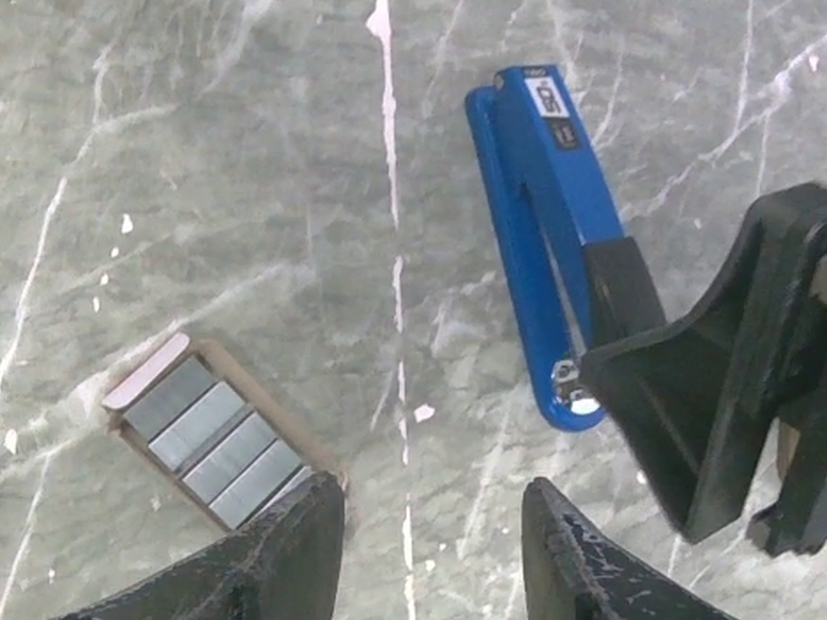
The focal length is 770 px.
Prompt: Estimate the camera's range to the blue stapler.
Response: 28.9 cm

Prompt: So if I just push forward from here, do I pass within 4 cm of the blue stapler? (Y/N)
Response: N

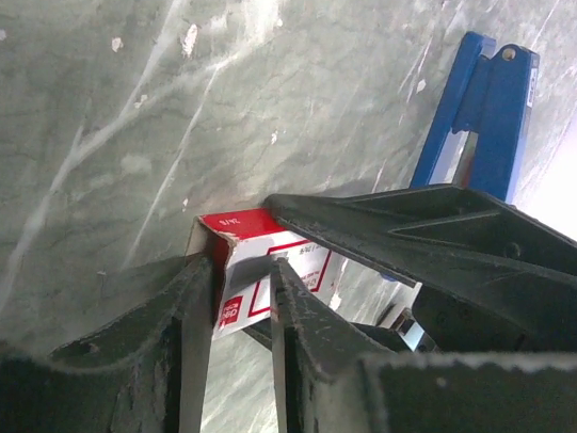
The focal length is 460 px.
Prompt: Estimate the camera's range to the box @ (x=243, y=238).
Response: 13.9 cm

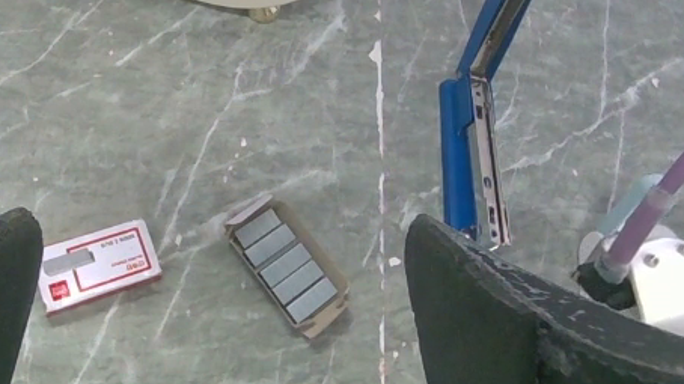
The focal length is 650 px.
Prompt: Estimate the camera's range to the red-and-white box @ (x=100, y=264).
Response: 37.4 cm

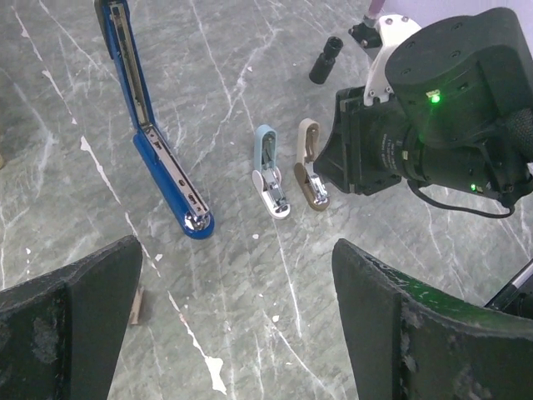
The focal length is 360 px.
Prompt: Estimate the camera's range to the blue stapler @ (x=185, y=202).
Response: 39.7 cm

